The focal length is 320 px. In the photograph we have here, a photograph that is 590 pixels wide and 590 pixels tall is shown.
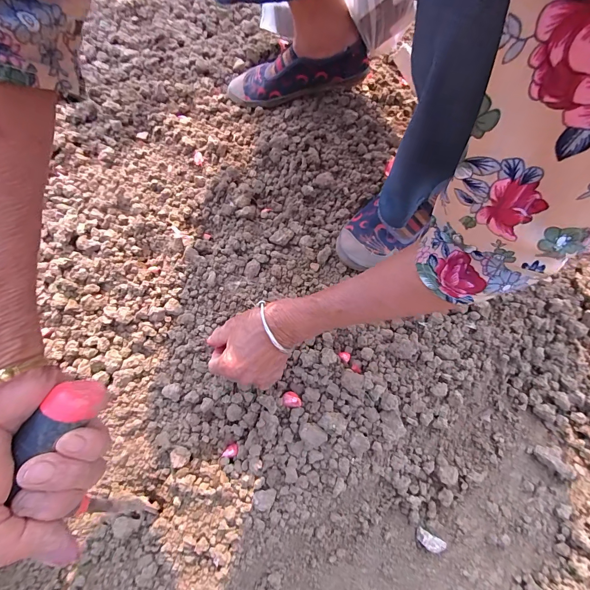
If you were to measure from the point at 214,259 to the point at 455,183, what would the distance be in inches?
14.00

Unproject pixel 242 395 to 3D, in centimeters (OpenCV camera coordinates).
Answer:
(-6.9, 13.1, 41.9)

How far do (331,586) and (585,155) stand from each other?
1.649 feet

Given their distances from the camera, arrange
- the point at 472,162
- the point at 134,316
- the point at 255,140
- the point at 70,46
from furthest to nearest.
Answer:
the point at 255,140
the point at 134,316
the point at 70,46
the point at 472,162

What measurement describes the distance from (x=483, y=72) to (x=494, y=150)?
0.114 feet

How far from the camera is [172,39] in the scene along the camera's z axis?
0.594 meters

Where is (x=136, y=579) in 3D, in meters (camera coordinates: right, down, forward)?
(-0.178, 0.318, 0.360)

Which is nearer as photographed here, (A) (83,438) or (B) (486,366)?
(A) (83,438)

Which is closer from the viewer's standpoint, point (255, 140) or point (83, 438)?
point (83, 438)

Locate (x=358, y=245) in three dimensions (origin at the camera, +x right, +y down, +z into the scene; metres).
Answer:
(0.092, -0.071, 0.464)

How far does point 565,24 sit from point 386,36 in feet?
1.600

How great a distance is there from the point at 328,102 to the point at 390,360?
0.451 metres

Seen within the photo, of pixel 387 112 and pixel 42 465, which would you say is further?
pixel 387 112

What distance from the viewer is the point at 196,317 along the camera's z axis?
1.473 feet

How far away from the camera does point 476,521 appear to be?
42.6cm

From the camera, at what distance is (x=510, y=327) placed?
457 millimetres

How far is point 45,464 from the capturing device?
167 millimetres

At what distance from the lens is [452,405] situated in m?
0.430

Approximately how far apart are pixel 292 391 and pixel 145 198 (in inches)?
14.38

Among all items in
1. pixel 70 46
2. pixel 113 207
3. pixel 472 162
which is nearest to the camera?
pixel 472 162

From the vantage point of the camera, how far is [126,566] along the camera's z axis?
36.2cm

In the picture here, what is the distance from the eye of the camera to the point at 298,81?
0.527 m

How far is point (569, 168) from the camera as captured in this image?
151mm
